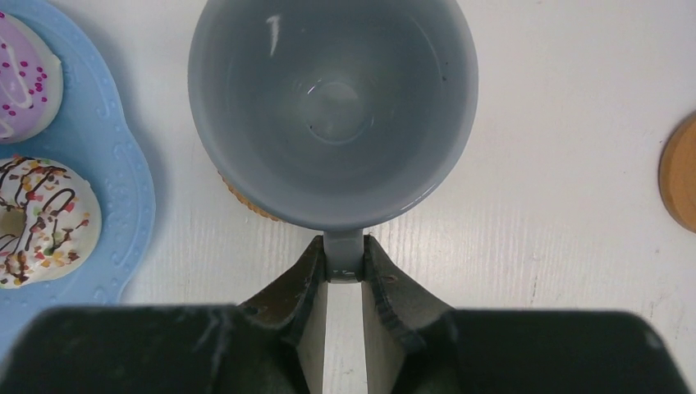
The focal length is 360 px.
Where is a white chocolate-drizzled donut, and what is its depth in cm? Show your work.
Position in the image: (47, 196)
Opposite edges: (50, 161), (50, 279)
Size in pixels = 279 − 161 = 118 px
Real size ≈ 6.3 cm
Distance from the camera = focal length × real size ÷ size in pixels = 360 × 6.3 ÷ 118 = 19.2 cm
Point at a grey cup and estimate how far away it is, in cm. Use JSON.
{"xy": [334, 82], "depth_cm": 14.1}
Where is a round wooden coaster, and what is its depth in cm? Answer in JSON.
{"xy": [677, 164], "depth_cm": 22.8}
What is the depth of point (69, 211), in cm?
18.4
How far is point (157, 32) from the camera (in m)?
0.210
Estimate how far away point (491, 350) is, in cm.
3.1
